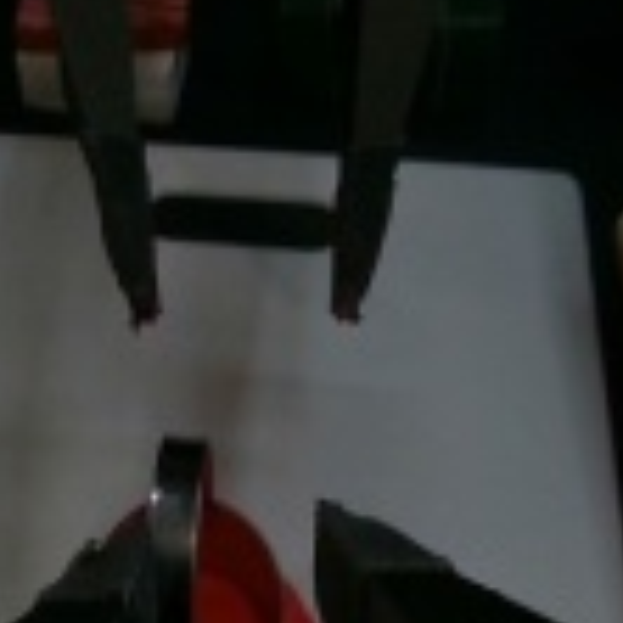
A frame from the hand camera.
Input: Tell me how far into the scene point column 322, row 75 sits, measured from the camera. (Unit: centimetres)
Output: 41.8
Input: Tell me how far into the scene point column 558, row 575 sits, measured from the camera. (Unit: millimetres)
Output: 292
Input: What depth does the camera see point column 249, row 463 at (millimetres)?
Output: 308
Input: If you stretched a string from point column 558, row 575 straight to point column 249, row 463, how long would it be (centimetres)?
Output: 10.5
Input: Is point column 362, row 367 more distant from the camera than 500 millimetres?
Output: No.
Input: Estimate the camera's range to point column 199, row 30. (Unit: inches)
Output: 17.5
